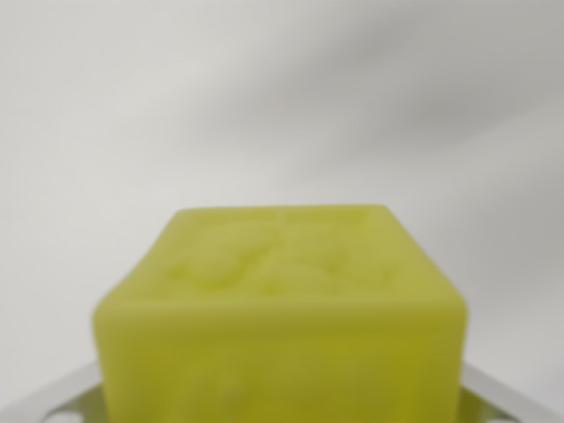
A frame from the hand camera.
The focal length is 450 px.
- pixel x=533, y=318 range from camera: 31.8 cm
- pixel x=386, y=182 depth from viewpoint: 29.3 cm
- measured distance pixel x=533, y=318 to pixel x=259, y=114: 23.8 cm
